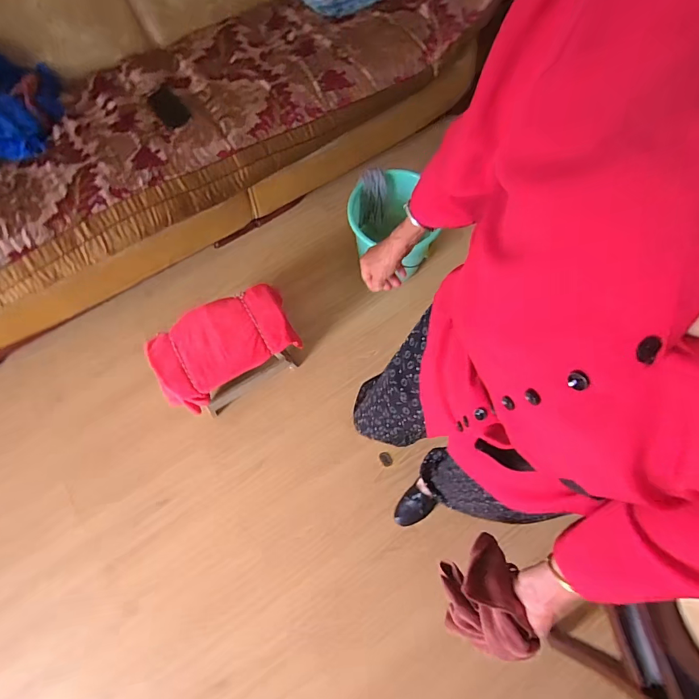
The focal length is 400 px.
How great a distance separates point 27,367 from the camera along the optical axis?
1.330 metres

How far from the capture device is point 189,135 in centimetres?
115.5

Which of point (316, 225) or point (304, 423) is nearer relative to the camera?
point (304, 423)

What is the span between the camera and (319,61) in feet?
4.084

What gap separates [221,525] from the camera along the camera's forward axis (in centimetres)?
117.1

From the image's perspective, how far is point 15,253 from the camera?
102.3 cm

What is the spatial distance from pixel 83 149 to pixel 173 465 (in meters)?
0.949

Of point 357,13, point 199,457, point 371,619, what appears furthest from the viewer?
point 357,13

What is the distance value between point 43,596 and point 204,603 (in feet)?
1.515

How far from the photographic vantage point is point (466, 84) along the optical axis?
5.010 ft

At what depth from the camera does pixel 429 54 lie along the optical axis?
1299 mm

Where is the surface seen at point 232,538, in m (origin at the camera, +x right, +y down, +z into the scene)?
(-0.336, 0.544, 1.163)

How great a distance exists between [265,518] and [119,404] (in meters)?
0.605

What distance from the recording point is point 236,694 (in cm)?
102.5

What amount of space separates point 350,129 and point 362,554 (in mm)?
1298

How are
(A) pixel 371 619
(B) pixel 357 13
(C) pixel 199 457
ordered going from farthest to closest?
(B) pixel 357 13 > (C) pixel 199 457 > (A) pixel 371 619

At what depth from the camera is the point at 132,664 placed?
106.0cm

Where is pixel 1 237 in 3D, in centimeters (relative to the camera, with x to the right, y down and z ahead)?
(-88.6, -28.6, 102.8)

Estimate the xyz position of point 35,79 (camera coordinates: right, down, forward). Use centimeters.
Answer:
(-88.7, -76.2, 114.1)

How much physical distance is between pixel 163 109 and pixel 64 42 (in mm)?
452

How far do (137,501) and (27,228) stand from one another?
81.4 cm

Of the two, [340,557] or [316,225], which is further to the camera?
[316,225]

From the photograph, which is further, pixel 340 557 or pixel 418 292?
pixel 418 292
